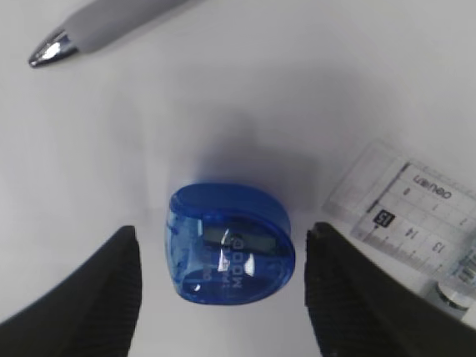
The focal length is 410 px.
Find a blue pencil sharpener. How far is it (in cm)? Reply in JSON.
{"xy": [229, 248], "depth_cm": 12.2}
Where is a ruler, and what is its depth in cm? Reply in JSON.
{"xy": [402, 207], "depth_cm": 11.9}
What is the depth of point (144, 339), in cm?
16.5
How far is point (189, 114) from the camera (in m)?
0.12
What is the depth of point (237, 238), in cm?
12.1
